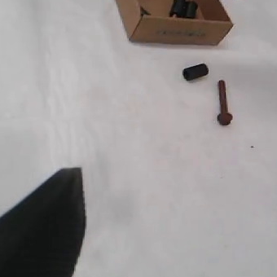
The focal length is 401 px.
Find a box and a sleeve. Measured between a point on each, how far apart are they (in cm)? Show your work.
Box: at (178, 32), depth ≈ 56.7 cm
Sleeve: at (197, 72), depth ≈ 56.1 cm
Gap in the image plane ≈ 6.2 cm
Depth gap = 56.7 − 56.1 = 0.6 cm
Total distance = √(gap in the image plane² + depth gap²) = √(6.2² + 0.6²) = 6.2 cm
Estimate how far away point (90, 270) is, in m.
0.377
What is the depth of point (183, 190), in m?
0.465
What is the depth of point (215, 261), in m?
0.435
